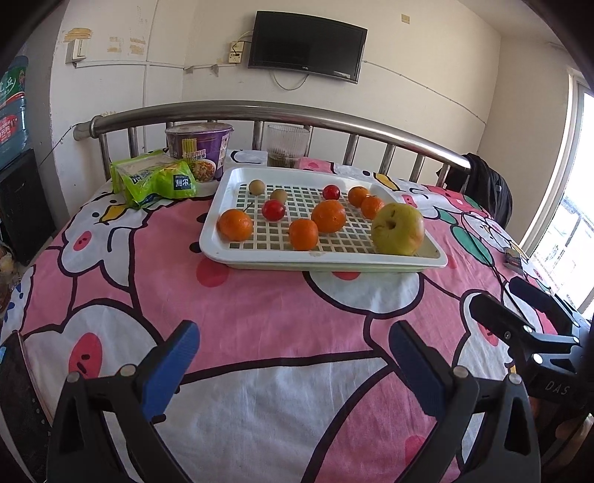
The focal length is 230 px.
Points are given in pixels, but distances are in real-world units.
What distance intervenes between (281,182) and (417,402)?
39.1 cm

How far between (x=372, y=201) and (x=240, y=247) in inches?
8.63

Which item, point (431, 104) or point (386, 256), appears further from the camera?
point (431, 104)

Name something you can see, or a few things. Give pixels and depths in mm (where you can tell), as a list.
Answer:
- purple instant-noodle cup (199, 147): 337 mm
- white slotted tray (238, 256): 207 mm
- large yellow-green pear (398, 229): 245 mm
- green snack packet (156, 178): 290 mm
- steel bed rail (260, 112): 534 mm
- ribbed glass (288, 145)

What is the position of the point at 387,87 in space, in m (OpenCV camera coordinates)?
(0.706, -1.265, 1.265)

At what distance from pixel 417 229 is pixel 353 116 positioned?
20.20 inches

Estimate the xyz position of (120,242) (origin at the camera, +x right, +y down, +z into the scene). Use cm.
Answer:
(-22.4, -1.8, 23.3)

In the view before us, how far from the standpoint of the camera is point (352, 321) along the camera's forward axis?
21.2 cm

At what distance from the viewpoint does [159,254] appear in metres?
0.235

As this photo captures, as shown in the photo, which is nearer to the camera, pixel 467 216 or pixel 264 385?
pixel 264 385

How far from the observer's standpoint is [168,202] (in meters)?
0.312

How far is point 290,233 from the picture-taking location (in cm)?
25.0

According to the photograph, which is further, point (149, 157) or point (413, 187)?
point (413, 187)

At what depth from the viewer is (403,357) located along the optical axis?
90mm

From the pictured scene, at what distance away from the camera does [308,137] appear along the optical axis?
410 mm

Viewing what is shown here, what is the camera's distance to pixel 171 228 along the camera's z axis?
0.272 m

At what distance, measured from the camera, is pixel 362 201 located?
1.190 feet

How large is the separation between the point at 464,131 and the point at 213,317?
239.7cm
